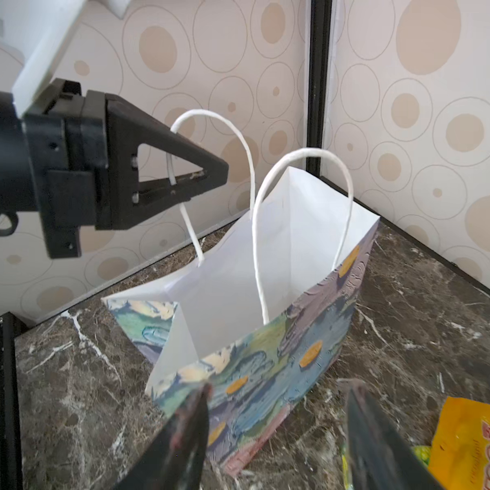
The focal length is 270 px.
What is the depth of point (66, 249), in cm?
13.6
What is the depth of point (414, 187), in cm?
56.4
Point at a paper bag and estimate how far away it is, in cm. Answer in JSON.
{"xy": [283, 358], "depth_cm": 25.4}
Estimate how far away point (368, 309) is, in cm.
48.0
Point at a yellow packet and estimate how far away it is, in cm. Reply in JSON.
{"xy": [488, 451], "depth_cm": 29.4}
